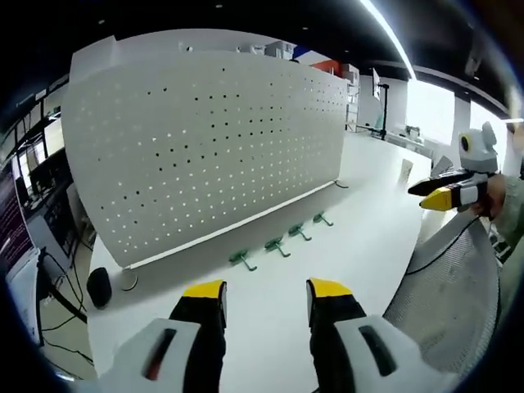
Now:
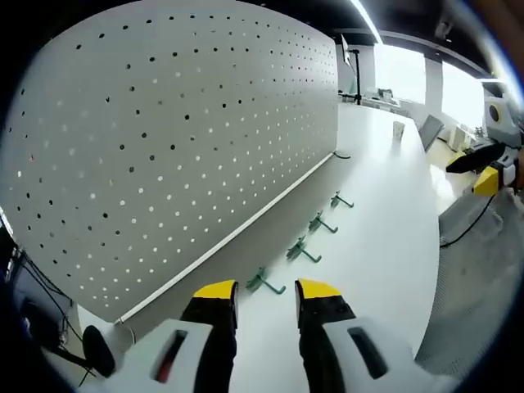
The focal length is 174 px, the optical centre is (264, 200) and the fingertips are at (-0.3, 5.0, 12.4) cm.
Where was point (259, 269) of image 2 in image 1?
[243, 250]
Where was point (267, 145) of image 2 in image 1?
[268, 166]
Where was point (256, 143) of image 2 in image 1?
[260, 164]
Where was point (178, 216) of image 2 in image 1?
[184, 206]
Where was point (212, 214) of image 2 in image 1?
[208, 211]
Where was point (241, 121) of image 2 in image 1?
[250, 147]
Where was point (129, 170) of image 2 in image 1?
[159, 169]
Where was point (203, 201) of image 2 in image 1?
[203, 200]
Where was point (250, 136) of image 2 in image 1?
[255, 158]
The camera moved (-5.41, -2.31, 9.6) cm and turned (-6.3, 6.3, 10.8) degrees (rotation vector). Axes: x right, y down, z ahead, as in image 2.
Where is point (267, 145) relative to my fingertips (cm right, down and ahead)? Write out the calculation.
Match in image 1: (268, 166)
Lens distortion: small
Without the rotation = (268, 166) rotated by (6.3, -6.3, -10.8) degrees = (240, 147)
Parallax in x = 240 - 267 = -27 px
Pixels from centre = 240 - 264 = -24 px
Depth = (focal length · move right - pixels from centre · move ahead) / parallax = (174 · (-5.41) - (-24) · 9.6) / (-27) = (-941.34 - (-230.4)) / (-27) = -710.94 / (-27) = 26.3 cm
Right of the camera ≈ 0.4 cm
Down from the camera ≈ -8.6 cm
From the fingertips = (right, down, depth) - fingertips = (0.4, -8.6, 26.3) - (-0.3, 5.0, 12.4) = (0.7, -13.6, 13.9) cm
If I closed now, would that point be between the fingertips? no
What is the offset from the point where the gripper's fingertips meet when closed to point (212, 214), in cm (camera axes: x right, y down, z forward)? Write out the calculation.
Match in image 1: (208, 211)
Lens distortion: too large to triangulate
Depth by eye ≈ 23.8 cm
Right of the camera ≈ -7.4 cm
Down from the camera ≈ 2.0 cm
From the fingertips = (right, down, depth) - fingertips = (-7.4, 2.0, 23.8) - (-0.3, 5.0, 12.4) = (-7.1, -3.0, 11.4) cm
If I closed now, would that point be between the fingertips? no
